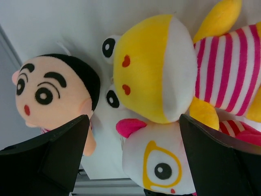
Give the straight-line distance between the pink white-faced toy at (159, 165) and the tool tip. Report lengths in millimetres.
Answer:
roughly 73 millimetres
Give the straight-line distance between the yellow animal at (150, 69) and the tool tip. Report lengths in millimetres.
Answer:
roughly 48 millimetres
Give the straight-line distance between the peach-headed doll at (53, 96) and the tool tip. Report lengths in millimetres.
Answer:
roughly 99 millimetres
